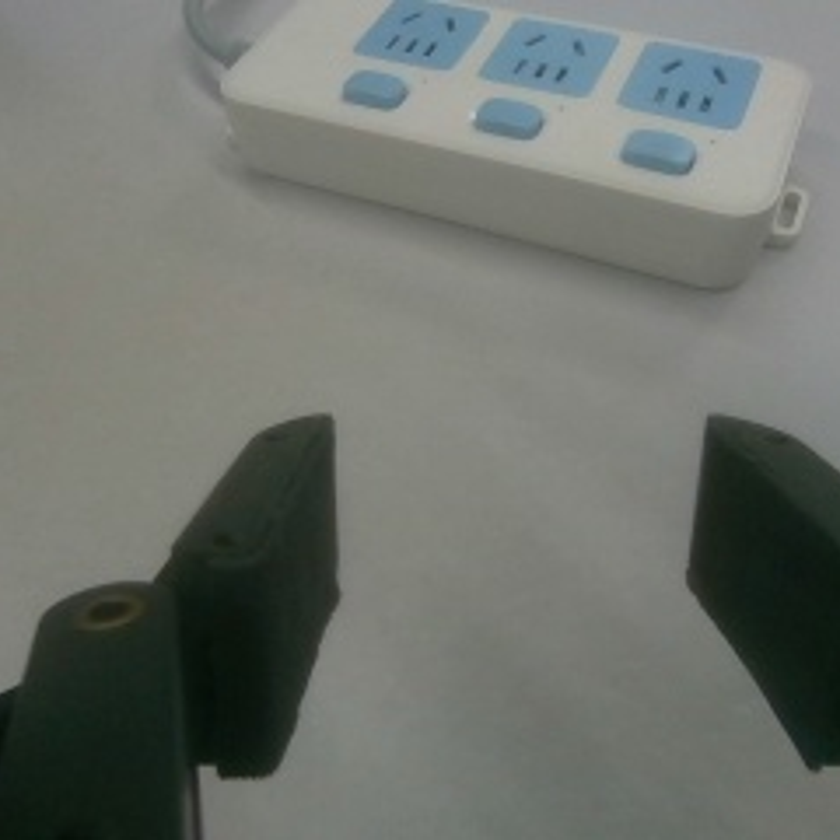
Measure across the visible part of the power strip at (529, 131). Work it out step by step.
Physical span ≈ 16.3 cm
Edge pixels: (232, 72), (784, 182)
Span in pixels = sqrt((784 - 232)^2 + (182 - 72)^2) = 563 px
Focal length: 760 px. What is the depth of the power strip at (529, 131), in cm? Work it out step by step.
Distance = focal length * physical span / span in pixels = 760 * 16.3 / 563 = 22.0 cm
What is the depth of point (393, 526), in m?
0.18
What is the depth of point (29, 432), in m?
0.20
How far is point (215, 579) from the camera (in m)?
0.07
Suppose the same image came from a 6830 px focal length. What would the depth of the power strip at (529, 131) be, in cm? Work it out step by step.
Distance = focal length * physical span / span in pixels = 6830 * 16.3 / 563 = 197.7 cm
